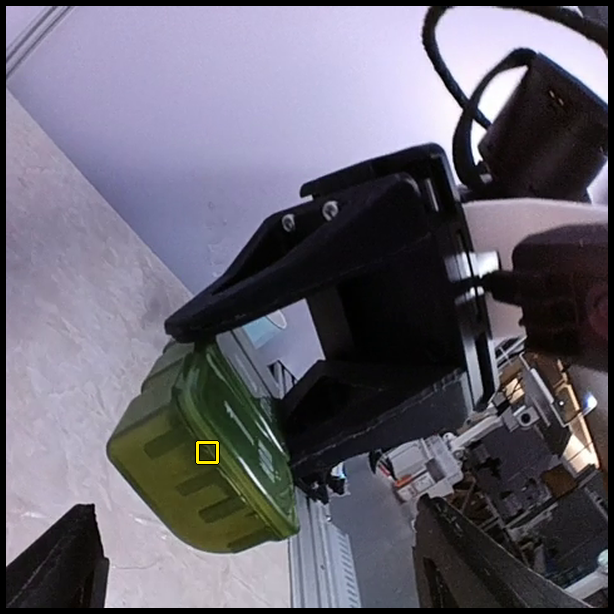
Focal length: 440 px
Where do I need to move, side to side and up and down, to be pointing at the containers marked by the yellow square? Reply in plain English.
1 cm to the left and 3 cm up, then it's aligned.

